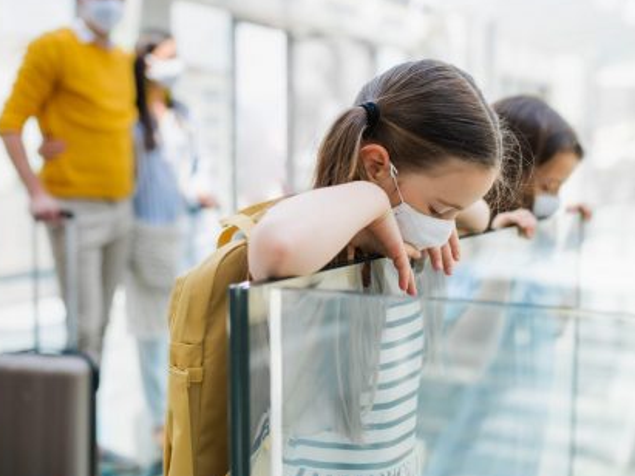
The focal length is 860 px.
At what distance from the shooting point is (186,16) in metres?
7.74

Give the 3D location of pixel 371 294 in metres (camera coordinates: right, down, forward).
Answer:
(0.07, 0.07, 1.10)

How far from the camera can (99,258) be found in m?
3.18

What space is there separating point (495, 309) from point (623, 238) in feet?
34.9

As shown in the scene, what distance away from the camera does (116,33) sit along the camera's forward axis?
6.94m

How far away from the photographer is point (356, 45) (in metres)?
10.5

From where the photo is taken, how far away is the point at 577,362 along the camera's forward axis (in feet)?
6.64

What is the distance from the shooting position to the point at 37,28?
726cm

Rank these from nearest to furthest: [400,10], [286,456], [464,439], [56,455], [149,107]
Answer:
1. [286,456]
2. [464,439]
3. [56,455]
4. [149,107]
5. [400,10]

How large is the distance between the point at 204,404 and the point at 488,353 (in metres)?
0.63

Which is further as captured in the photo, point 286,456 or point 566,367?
point 566,367

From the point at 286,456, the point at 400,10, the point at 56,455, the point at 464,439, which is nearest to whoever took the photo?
the point at 286,456

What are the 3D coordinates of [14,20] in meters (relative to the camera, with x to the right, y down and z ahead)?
(-2.46, -1.77, 7.07)

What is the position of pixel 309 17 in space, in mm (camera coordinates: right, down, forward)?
(-83, -2410, 9410)

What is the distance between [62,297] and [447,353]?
192 centimetres

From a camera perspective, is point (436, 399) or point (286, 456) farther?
point (436, 399)

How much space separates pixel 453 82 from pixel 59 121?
80.8 inches

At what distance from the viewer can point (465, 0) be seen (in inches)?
435

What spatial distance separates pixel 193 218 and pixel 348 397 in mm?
2763

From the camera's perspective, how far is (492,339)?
1496mm

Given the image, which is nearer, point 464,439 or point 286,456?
point 286,456

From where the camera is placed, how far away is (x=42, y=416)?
104 inches

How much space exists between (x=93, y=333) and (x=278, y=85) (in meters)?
6.72
